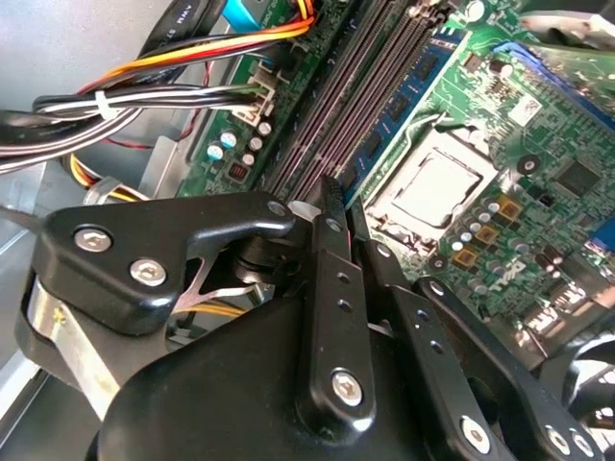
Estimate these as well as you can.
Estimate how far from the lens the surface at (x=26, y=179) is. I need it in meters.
That's 0.15 m.

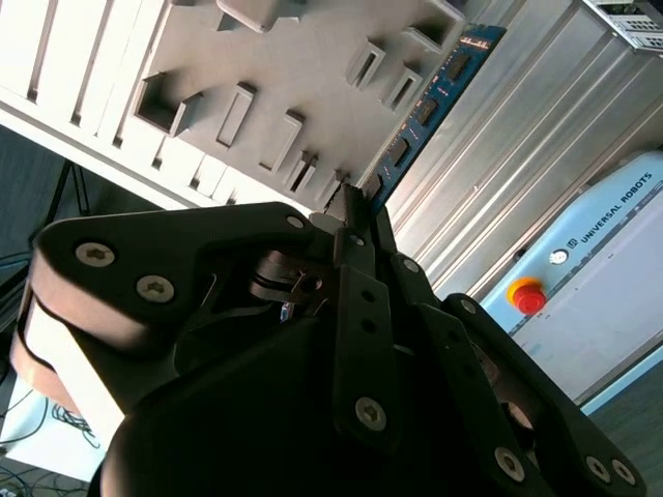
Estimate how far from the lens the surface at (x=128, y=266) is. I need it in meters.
That's 0.08 m.

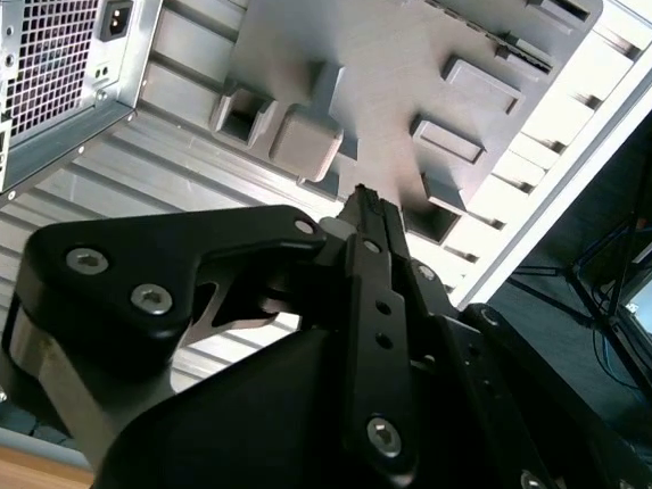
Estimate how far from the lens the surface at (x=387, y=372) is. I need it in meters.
That's 0.08 m.

